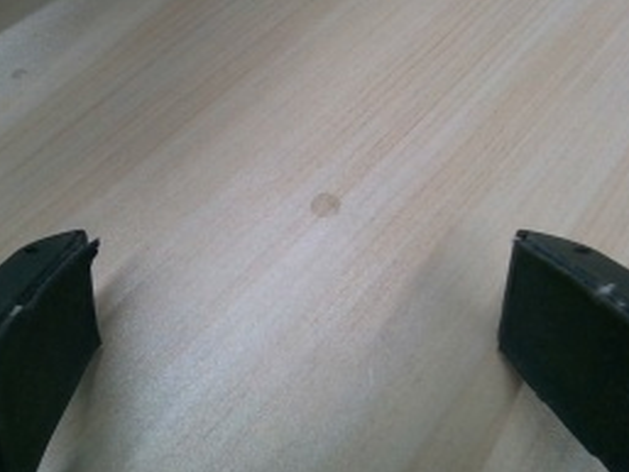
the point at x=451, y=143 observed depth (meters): 0.130
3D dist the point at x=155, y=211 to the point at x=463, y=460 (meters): 0.076
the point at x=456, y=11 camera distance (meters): 0.153
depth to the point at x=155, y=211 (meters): 0.112
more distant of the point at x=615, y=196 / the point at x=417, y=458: point at x=615, y=196
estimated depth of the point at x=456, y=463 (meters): 0.096
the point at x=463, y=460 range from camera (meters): 0.096
